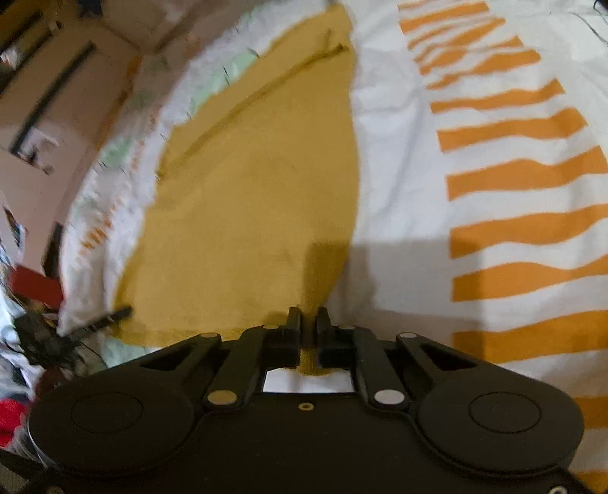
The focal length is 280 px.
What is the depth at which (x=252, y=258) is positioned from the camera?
0.695 feet

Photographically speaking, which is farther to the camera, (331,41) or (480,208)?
(331,41)

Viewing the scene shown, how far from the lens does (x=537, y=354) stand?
0.278 feet

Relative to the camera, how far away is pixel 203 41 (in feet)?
2.95

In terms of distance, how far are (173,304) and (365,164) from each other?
21.7cm

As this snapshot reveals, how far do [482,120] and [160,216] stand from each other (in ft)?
1.32

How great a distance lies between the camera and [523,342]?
0.09 metres

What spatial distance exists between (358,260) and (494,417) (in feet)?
0.40

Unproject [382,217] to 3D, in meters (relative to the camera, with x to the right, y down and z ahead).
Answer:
(0.043, -0.018, 0.160)

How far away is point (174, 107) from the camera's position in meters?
0.69

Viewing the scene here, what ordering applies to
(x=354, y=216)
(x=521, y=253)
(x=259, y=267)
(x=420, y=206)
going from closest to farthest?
(x=521, y=253), (x=420, y=206), (x=354, y=216), (x=259, y=267)

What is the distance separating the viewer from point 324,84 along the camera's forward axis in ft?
0.82

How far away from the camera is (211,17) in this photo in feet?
2.84

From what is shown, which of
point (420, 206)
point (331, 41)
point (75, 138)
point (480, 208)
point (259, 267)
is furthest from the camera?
point (75, 138)

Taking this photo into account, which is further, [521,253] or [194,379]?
[521,253]

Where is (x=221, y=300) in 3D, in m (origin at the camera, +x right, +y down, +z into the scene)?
(-0.067, 0.041, 0.213)

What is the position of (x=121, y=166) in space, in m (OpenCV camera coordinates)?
(-0.654, -0.287, 0.816)

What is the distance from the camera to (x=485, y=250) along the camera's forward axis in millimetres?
117

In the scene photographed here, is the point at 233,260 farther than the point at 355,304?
Yes

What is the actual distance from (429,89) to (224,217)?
8.29 inches

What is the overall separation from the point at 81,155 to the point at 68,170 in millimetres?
91

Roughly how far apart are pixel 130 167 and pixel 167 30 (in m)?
0.90

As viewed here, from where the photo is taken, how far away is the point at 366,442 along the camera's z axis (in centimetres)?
4.3
